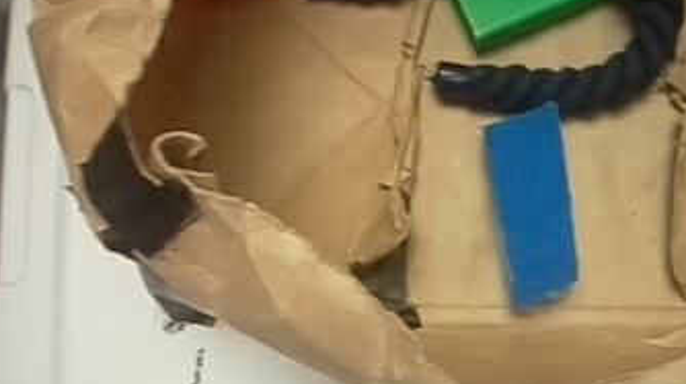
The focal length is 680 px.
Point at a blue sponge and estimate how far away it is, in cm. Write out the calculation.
Position in the image: (524, 146)
Opposite edges: (520, 116), (549, 300)
Span in the image = sqrt((549 - 520)^2 + (300 - 116)^2) = 186 px
True span: about 6.9 cm
Depth = focal length * true span / span in the image = 680 * 6.9 / 186 = 25.2 cm
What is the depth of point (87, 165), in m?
0.153
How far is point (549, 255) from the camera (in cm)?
24.6
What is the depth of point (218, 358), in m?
0.267
